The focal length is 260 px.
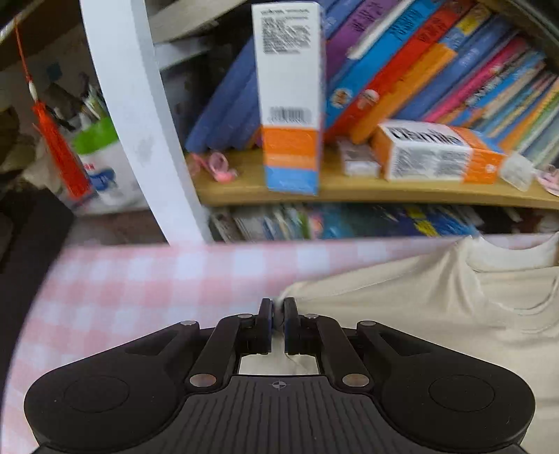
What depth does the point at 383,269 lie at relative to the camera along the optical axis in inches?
6.86

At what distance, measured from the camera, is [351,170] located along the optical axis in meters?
0.21

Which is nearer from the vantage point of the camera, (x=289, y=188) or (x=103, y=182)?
(x=289, y=188)

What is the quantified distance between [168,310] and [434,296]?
19.8cm

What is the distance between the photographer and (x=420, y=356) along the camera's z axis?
0.07m

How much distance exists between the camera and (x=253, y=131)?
0.770ft

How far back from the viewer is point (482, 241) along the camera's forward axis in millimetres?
179

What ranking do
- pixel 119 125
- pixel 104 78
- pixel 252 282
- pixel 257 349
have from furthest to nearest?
1. pixel 252 282
2. pixel 119 125
3. pixel 104 78
4. pixel 257 349

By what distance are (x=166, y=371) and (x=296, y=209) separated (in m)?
0.23

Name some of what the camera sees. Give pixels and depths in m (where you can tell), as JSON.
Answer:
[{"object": "pink-and-white checked cloth", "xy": [140, 279], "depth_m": 0.204}, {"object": "cream T-shirt", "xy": [419, 300], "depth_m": 0.161}, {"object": "white post", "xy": [140, 122], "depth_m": 0.146}, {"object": "red tassel", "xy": [59, 143]}, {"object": "wooden shelf", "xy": [349, 192], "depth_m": 0.209}]

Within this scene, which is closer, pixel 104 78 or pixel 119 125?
pixel 104 78

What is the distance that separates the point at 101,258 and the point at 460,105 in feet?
1.33

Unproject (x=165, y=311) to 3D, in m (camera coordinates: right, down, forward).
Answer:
(-0.089, 0.055, 0.182)

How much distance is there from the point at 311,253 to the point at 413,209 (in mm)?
193

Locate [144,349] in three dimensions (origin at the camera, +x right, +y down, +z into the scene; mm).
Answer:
(-45, 36, 71)

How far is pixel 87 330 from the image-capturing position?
0.17 meters

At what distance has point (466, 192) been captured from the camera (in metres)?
0.20

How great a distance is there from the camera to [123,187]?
0.838ft
